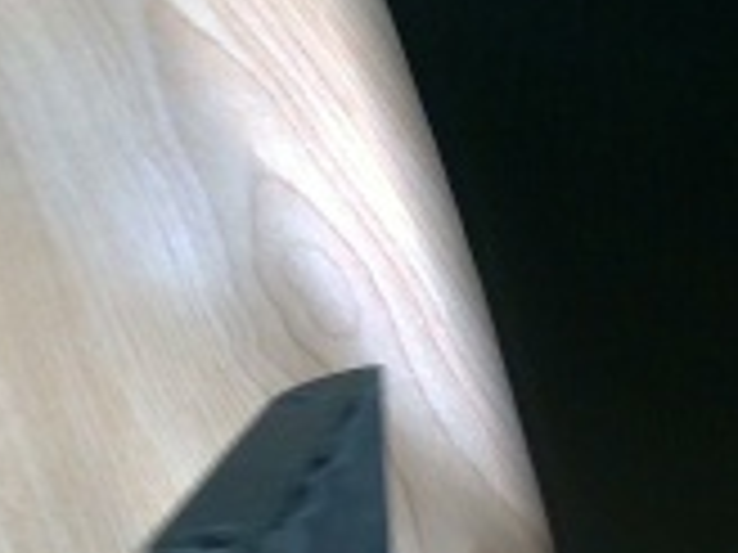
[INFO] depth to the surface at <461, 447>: 7.7 inches.
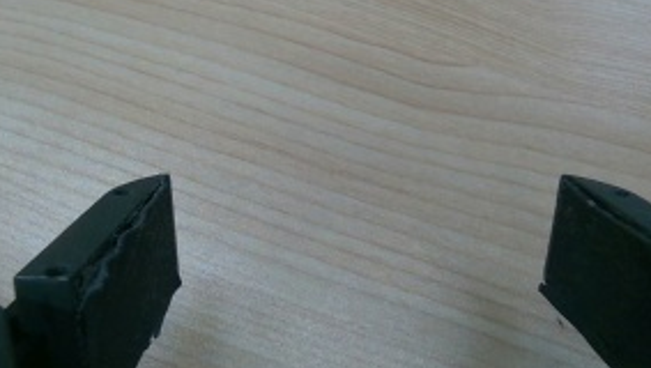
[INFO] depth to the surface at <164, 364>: 4.2 inches.
